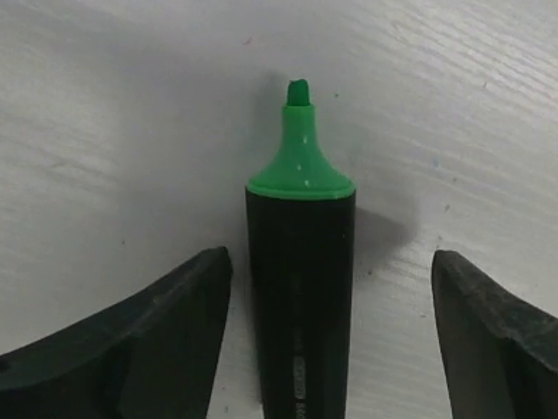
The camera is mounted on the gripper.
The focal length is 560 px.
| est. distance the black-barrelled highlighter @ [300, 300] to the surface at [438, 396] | 2.7 inches |
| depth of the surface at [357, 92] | 5.5 inches |
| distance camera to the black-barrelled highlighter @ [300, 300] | 5.5 inches |
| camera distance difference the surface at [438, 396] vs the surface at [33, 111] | 1.5 inches |
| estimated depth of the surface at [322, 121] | 5.6 inches |
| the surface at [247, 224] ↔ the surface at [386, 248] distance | 1.6 inches |
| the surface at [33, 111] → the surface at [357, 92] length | 3.0 inches |
